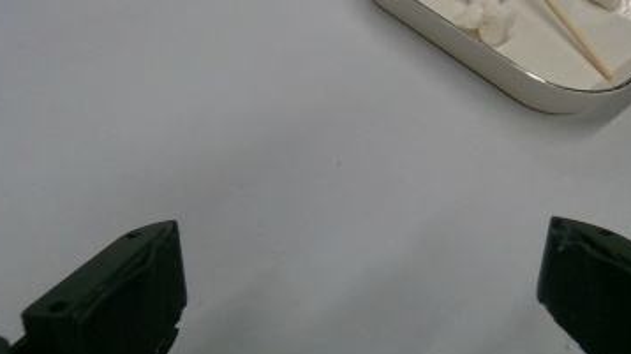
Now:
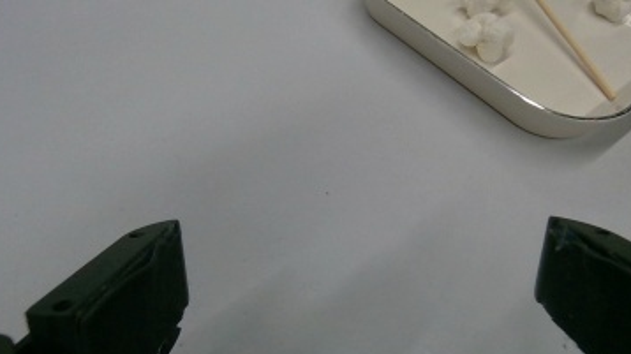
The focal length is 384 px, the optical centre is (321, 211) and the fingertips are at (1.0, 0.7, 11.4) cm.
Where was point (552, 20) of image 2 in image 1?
[550, 6]
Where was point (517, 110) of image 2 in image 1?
[520, 85]
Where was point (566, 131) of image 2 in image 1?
[568, 105]
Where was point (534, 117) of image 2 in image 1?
[537, 91]
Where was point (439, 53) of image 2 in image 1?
[443, 34]
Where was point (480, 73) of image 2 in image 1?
[483, 50]
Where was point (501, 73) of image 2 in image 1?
[504, 52]
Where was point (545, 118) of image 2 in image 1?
[548, 92]
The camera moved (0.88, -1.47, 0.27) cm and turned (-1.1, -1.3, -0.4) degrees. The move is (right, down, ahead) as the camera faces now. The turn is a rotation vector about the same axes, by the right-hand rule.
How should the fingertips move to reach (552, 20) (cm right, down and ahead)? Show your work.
In image 1: (550, 6)
Lens distortion: small
With the camera's turn undone = (550, 6) rotated by (1.1, 1.3, 0.4) degrees = (566, -5)
Disparity in y = -5 − 20 = -25 px
Pixels from centre = -5 − 211 = -216 px
Depth = (focal length × move down − pixels from centre × move ahead) ÷ disparity = (384 × (-1.47) − (-216) × 0.27) ÷ (-25) = (-564.48 − (-58.32)) ÷ (-25) = -506.16 ÷ (-25) = 20.2 cm
Right of the camera ≈ 12.3 cm
Down from the camera ≈ -10.2 cm
Offset = (right, down, depth) − fingertips = (12.3, -10.2, 20.2) − (1.0, 0.7, 11.4) = (11.3, -10.9, 8.8) cm
Between the fingers? no
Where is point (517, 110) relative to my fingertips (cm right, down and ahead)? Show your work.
In image 1: (520, 85)
Lens distortion: small
With the camera's turn undone = (520, 85) rotated by (1.1, 1.3, 0.4) degrees = (533, 77)
Disparity in y = 77 − 110 = -33 px
Pixels from centre = 77 − 211 = -134 px
Depth = (focal length × move down − pixels from centre × move ahead) ÷ disparity = (384 × (-1.47) − (-134) × 0.27) ÷ (-33) = (-564.48 − (-36.18)) ÷ (-33) = -528.3 ÷ (-33) = 16.0 cm
Right of the camera = (x − centre x) × depth ÷ focal length = (517 − 321) × 16.0 ÷ 384 = 8.2 cm
Down from the camera = (y − centre y) × depth ÷ focal length = (110 − 211) × 16.0 ÷ 384 = -4.2 cm
Offset = (right, down, depth) − fingertips = (8.2, -4.2, 16.0) − (1.0, 0.7, 11.4) = (7.2, -4.9, 4.6) cm
Between the fingers? no
